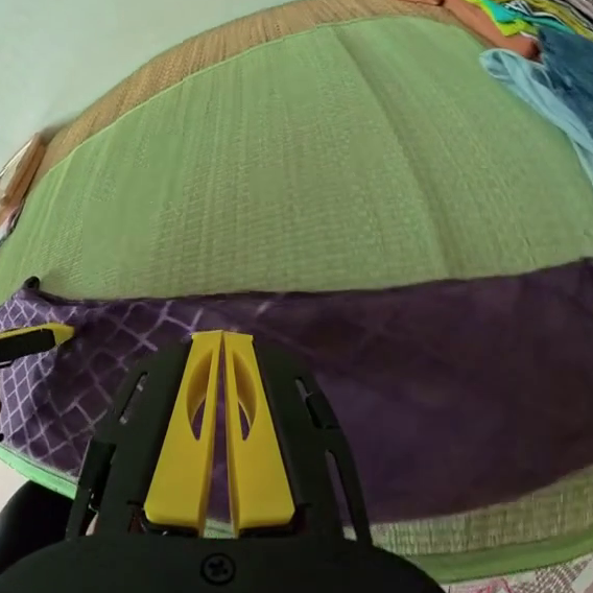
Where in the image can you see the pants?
(445, 377)

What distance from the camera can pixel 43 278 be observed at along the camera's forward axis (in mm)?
625

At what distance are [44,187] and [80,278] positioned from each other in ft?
2.730

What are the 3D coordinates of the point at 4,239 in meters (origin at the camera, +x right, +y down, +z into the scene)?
(-1.328, -0.344, 0.911)

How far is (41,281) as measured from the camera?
622 mm

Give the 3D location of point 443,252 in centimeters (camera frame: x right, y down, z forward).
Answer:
(21.9, -6.9, 41.8)

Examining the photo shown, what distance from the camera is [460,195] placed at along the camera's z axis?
1.472 feet

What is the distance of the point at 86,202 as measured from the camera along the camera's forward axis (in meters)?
0.700

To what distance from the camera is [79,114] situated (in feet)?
3.752

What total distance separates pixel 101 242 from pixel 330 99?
632 millimetres

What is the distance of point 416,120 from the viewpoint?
53.4 cm

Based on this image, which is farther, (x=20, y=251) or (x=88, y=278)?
(x=20, y=251)

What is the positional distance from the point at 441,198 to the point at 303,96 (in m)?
0.431

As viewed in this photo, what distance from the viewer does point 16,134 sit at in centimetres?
105.0

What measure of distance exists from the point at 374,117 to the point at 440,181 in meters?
0.212

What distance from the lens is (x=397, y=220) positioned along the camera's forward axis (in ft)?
1.493
